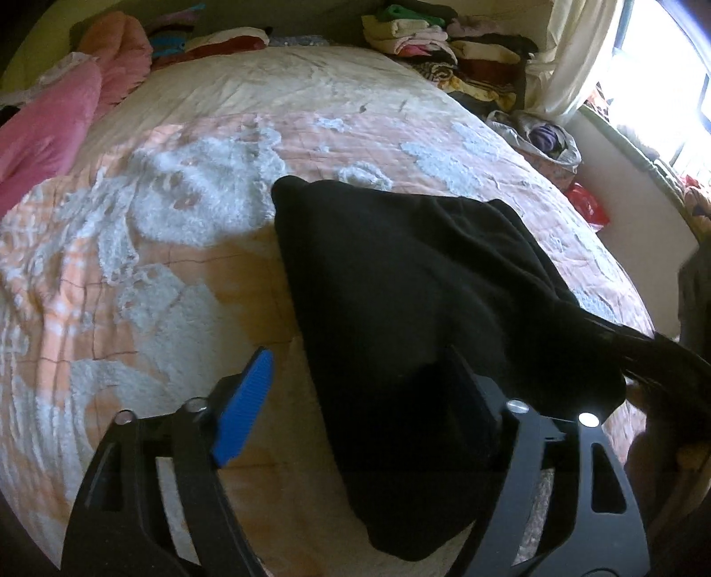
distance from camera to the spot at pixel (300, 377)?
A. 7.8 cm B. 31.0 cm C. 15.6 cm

C

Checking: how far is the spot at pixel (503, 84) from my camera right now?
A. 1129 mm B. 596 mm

A

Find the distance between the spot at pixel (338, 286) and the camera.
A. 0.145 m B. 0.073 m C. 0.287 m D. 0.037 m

A

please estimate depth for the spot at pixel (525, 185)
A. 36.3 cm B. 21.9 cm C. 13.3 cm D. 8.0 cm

A

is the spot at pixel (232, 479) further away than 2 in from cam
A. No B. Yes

B

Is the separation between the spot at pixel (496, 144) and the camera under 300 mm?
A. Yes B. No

B

